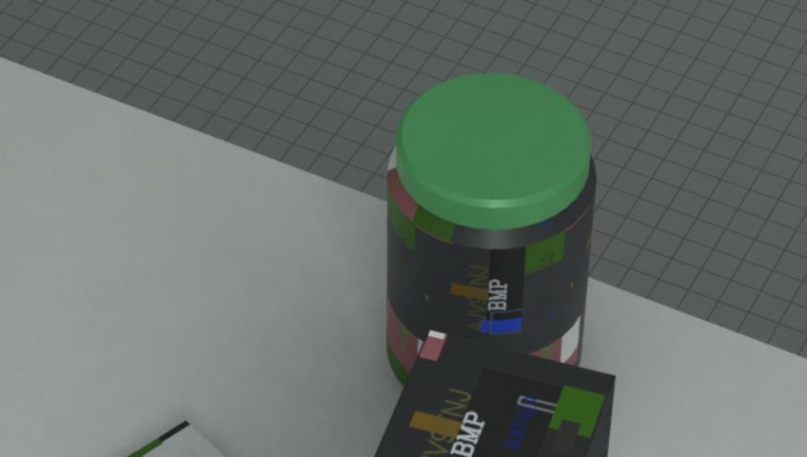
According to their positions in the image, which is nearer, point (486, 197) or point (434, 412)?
point (434, 412)

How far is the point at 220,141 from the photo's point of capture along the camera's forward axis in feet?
3.745

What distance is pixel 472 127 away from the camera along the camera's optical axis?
97.4cm

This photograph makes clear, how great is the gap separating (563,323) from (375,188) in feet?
3.401

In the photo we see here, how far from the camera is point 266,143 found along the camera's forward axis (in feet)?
6.790

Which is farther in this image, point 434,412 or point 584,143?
point 584,143

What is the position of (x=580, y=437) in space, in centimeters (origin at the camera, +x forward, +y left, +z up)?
(74.6, -5.0, -5.9)

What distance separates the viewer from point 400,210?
0.973m

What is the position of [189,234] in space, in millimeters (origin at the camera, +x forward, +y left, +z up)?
(1102, 89, -3)

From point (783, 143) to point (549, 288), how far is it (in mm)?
1123

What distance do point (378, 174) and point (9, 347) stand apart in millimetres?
1002

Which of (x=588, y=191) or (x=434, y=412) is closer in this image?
(x=434, y=412)

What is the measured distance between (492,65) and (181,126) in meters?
1.006

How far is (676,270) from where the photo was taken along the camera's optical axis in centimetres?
197.8

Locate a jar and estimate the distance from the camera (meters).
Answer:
[489, 219], 0.952 meters

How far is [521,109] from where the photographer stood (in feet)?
3.218

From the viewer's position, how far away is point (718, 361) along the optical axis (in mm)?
1056

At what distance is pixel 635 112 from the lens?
6.883 ft
